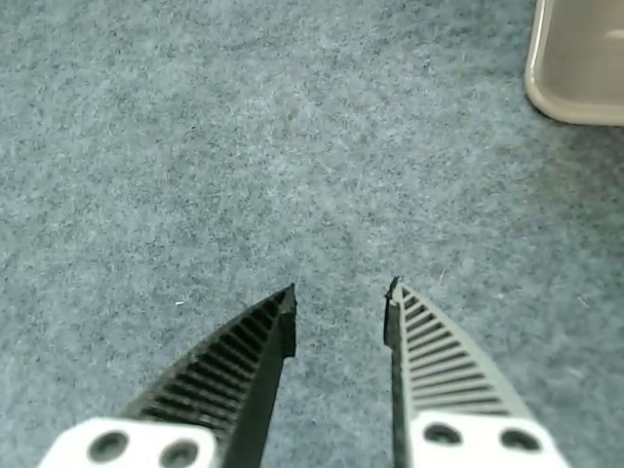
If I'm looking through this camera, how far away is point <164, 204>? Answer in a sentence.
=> In this image, the depth of point <164, 204> is roughly 19.5 centimeters.
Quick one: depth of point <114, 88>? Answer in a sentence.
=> The distance between the lens and point <114, 88> is 22.2 centimeters.
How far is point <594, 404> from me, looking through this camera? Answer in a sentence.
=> The camera's distance to point <594, 404> comes out to 12.8 centimeters.
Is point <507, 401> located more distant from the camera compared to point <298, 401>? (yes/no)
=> No
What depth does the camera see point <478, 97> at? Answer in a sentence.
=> The image puts point <478, 97> at a depth of 16.3 centimeters.
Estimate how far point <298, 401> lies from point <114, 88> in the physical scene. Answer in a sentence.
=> The 3D distance between point <114, 88> and point <298, 401> comes to 17.5 centimeters.
